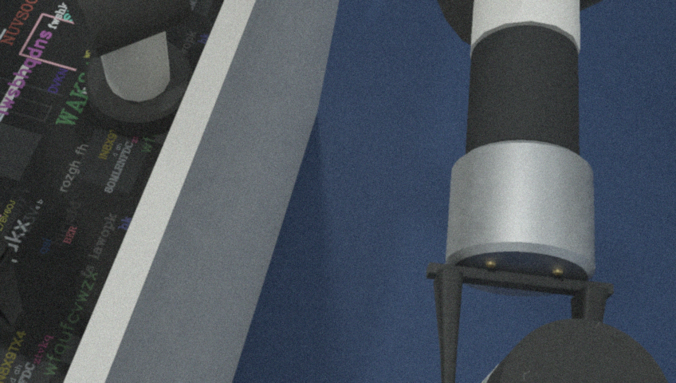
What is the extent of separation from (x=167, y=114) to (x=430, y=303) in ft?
3.00

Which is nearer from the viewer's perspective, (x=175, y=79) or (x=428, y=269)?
(x=428, y=269)

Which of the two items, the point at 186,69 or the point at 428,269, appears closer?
the point at 428,269

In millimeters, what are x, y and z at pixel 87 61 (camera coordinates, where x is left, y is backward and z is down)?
(273, -826, -142)

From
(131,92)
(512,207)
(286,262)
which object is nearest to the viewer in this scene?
(512,207)

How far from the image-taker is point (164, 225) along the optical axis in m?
0.44

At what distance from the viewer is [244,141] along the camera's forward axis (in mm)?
668

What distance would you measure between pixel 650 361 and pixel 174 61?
2.083 ft

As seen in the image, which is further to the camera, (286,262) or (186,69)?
(286,262)

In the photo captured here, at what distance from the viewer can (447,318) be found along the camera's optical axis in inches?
14.97

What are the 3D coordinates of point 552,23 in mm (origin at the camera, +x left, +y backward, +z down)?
(-121, -429, -95)

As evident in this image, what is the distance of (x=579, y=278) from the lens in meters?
0.39

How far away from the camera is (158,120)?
773mm

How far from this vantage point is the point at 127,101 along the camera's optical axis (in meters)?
0.77

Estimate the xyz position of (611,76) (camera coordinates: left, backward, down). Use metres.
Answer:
(-0.680, -1.885, -0.284)

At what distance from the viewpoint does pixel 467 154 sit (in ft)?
1.33

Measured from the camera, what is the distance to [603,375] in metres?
0.26

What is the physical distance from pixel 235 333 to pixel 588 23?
129.1cm

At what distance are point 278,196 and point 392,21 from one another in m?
0.78

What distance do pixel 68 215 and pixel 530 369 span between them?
0.59 metres

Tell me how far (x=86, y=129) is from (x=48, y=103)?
0.05 metres

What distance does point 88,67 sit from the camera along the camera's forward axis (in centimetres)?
78.3

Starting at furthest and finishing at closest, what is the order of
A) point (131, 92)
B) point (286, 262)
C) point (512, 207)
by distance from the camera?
point (286, 262)
point (131, 92)
point (512, 207)
